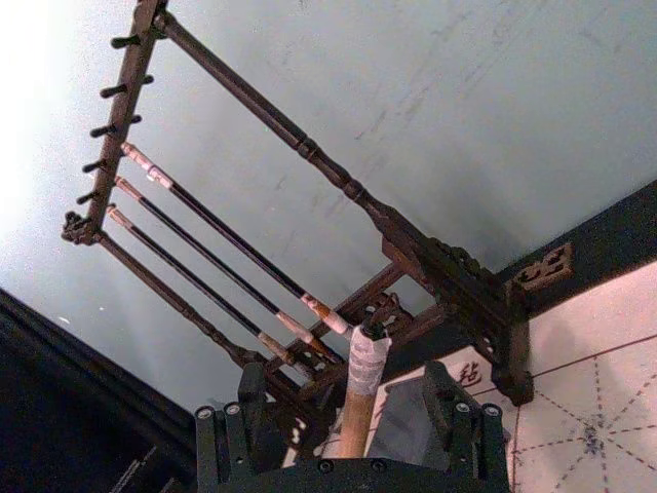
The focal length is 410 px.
Next: point column 539, row 458 or point column 29, row 193, which is closer to the camera? Use a full sentence.
Point column 539, row 458 and point column 29, row 193 differ in depth, and the closer of them is point column 539, row 458.

Next: point column 568, row 295 or point column 363, row 73, which is closer to the camera? Use a full sentence.
Point column 568, row 295 and point column 363, row 73 differ in depth, and the closer of them is point column 568, row 295.

Next: point column 556, row 126 or point column 189, row 357, which is closer to the camera? Use a full sentence.
Point column 556, row 126 and point column 189, row 357 differ in depth, and the closer of them is point column 556, row 126.

What is the distance between the camera and point column 352, row 91? Use a full sentence.
From the lens, point column 352, row 91 is about 13.6 inches away.

Determine the distance from point column 539, row 458 to point column 352, row 91. Use a full sentence.
The Euclidean distance from point column 539, row 458 to point column 352, row 91 measures 11.6 inches.

Taking depth into account, what's the distance between point column 189, row 357 and point column 29, row 193? Use a full sentence.
Going straight from point column 189, row 357 to point column 29, row 193 covers 15.8 inches.

